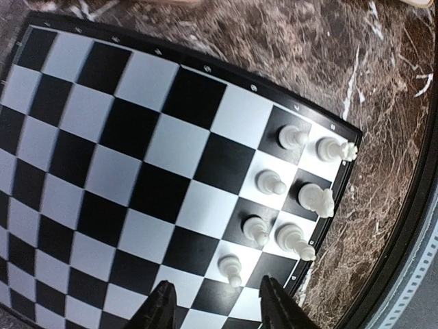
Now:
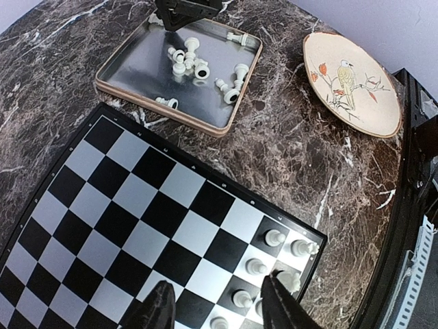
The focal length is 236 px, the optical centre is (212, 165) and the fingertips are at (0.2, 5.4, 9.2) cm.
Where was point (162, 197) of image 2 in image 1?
[120, 105]
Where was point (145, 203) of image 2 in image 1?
[101, 119]
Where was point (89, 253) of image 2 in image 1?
[52, 205]
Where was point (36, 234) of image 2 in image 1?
out of view
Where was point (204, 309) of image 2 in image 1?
[206, 248]
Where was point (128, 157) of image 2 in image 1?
[69, 66]
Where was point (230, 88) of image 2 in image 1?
out of view
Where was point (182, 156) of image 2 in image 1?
[140, 41]
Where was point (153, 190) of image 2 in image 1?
[107, 98]
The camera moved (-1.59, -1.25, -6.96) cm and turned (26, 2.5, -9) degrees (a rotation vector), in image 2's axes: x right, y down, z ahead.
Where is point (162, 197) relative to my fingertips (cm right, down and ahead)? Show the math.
Same point in image 1: (120, 105)
Lens distortion: small
Corrected for the turn = (120, 105) rotated by (-26, -2.5, 9) degrees = (112, 199)
Parallax in x = 112 - 162 = -50 px
Pixels from centre = 112 - 212 = -100 px
Depth = (focal length * move right - pixels from centre * move ahead) / parallax = (236 * (-1.59) - (-100) * (-6.96)) / (-50) = (-375.24 - 696) / (-50) = -1071.24 / (-50) = 21.4 cm
Right of the camera ~ -4.7 cm
Down from the camera ~ 3.0 cm
Offset = (right, down, depth) - fingertips = (-4.7, 3.0, 21.4) - (0.2, 5.4, 9.2) = (-4.9, -2.4, 12.2) cm
Between the fingers? no
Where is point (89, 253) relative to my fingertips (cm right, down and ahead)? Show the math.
Same point in image 1: (52, 205)
Lens distortion: too large to triangulate
Depth ~ 17.9 cm
Right of the camera ~ -10.9 cm
Down from the camera ~ 7.8 cm
Offset = (right, down, depth) - fingertips = (-10.9, 7.8, 17.9) - (0.2, 5.4, 9.2) = (-11.1, 2.4, 8.7) cm
Between the fingers? no
